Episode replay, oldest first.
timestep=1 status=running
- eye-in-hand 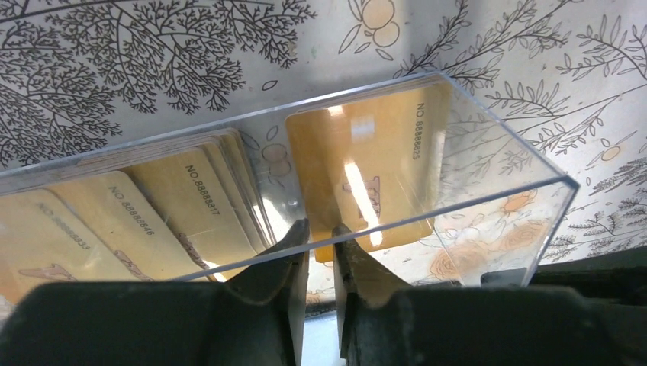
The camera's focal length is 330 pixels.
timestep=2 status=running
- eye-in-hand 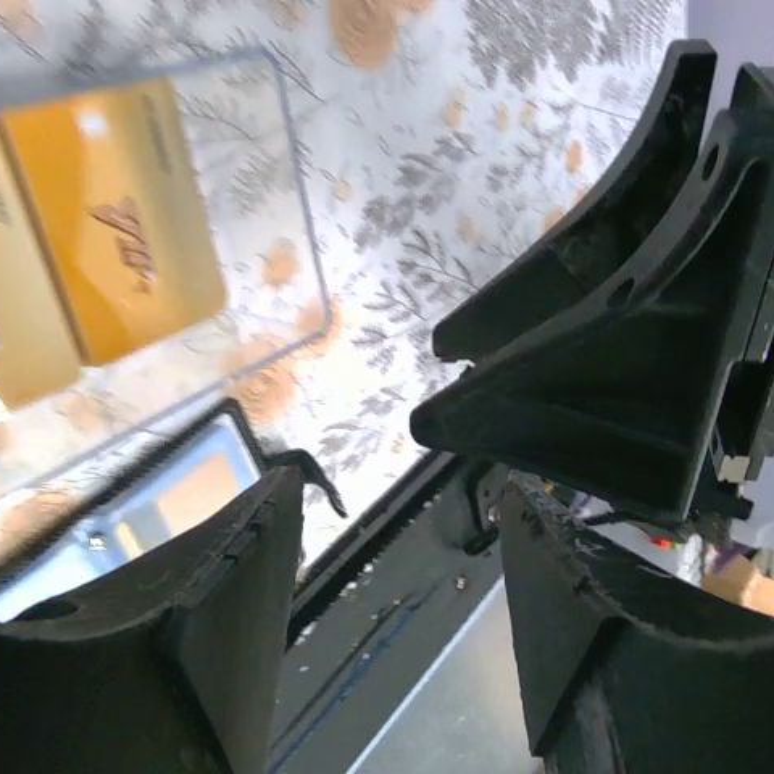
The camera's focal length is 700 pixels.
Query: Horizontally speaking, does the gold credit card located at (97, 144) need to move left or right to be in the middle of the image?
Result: right
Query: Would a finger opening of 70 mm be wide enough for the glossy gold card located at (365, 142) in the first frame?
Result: yes
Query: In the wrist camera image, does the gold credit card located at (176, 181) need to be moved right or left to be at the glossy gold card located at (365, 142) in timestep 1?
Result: right
